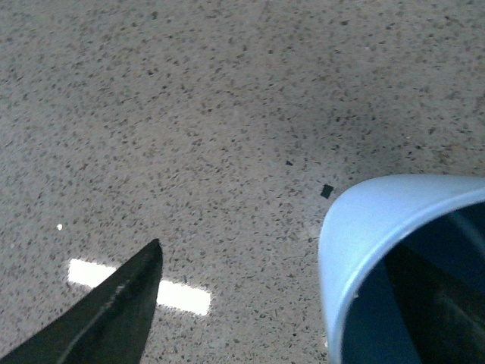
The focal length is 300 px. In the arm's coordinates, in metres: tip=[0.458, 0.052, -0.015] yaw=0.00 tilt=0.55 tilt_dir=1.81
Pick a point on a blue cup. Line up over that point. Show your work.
Blue cup: pixel (356, 236)
Going straight down, the gripper lands at: (273, 226)
Gap right in the image ≈ 0.024 m
Gap up in the image ≈ 0.008 m (as if seen from straight overhead; perspective puts the point's pixel below the landing spot)
Image right, in the arm's axes = (cos(yaw), sin(yaw)) = (cos(0.00), sin(0.00)) = (1.000, 0.000)
Image up, in the arm's axes = (-sin(yaw), cos(yaw)) = (0.000, 1.000)
Move = gap right × image right + gap up × image up = 0.024 × (1.000, 0.000) + 0.008 × (0.000, 1.000) = (0.024, 0.008) m
Goal = tip + move = (0.458, 0.052) + (0.024, 0.008) = (0.482, 0.060) m
Distance to move = √(0.024² + 0.008²) = 0.025 m
Already lined up (within 0.02 m)? 0.025 ≥ 0.02, so no
